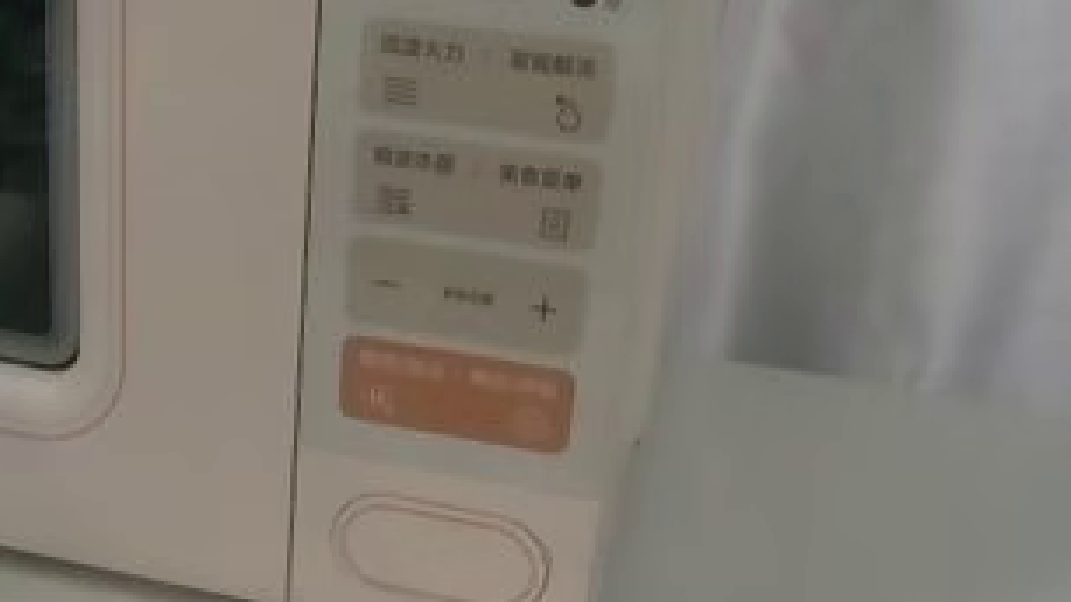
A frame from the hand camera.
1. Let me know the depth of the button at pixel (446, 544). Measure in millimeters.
364 mm
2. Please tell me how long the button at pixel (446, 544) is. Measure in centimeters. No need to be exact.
6 cm
